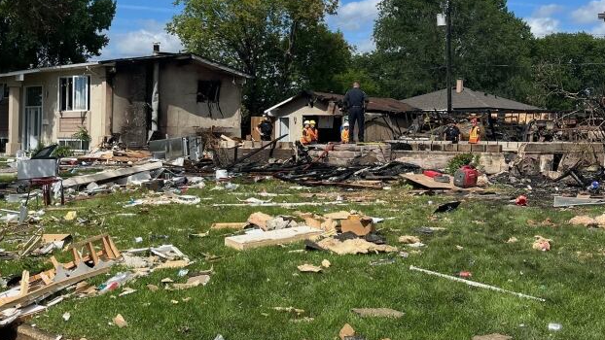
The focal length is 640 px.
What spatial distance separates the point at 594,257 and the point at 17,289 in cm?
606

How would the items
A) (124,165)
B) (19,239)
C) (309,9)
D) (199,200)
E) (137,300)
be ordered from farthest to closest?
(309,9), (124,165), (199,200), (19,239), (137,300)

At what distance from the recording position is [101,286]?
611cm

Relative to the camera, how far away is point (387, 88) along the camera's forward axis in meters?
66.8

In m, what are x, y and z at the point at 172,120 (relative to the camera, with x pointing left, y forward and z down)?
(5.55, 27.17, -2.10)

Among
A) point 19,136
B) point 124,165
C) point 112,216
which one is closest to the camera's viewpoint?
point 112,216

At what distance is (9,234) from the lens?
9034 millimetres

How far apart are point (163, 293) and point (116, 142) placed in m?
21.6

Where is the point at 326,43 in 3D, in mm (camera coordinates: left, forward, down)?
(-2005, 53292, -10678)

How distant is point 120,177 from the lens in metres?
15.5

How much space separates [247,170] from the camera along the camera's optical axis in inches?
715

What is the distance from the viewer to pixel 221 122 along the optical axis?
2932 centimetres

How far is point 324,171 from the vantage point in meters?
17.3

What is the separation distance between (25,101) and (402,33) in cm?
4510

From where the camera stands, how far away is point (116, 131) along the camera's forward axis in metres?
27.0

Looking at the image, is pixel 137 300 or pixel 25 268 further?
pixel 25 268

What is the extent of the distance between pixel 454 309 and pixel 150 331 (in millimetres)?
2419

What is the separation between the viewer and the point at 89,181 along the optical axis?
1460 cm

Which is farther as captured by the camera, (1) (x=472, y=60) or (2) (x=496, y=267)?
(1) (x=472, y=60)

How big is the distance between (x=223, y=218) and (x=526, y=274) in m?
5.12

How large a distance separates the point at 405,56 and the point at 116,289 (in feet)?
210

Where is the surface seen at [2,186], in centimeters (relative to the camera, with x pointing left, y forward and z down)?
(704, 1496, 37)

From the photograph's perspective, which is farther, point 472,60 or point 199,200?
point 472,60
